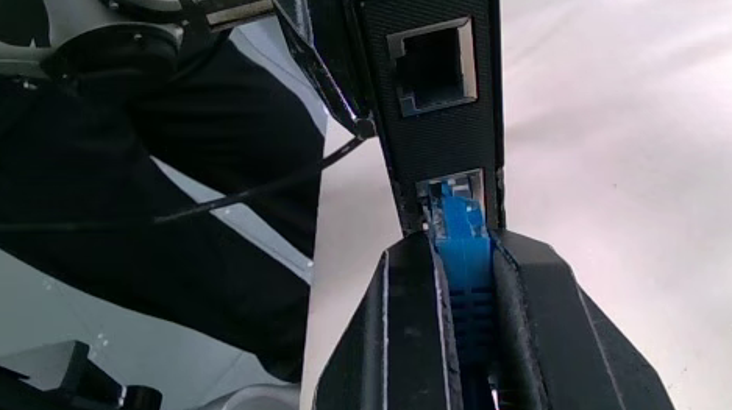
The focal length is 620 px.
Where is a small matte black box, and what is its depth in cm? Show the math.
Position in the image: (412, 35)
Edge pixels: (357, 50), (498, 19)
Span in pixels = sqrt((498 - 357)^2 + (50 - 19)^2) = 144 px
True span: about 2.0 cm
Depth = focal length * true span / span in pixels = 620 * 2.0 / 144 = 8.6 cm
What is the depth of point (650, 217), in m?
0.231
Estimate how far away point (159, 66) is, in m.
0.292
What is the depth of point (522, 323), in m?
0.070
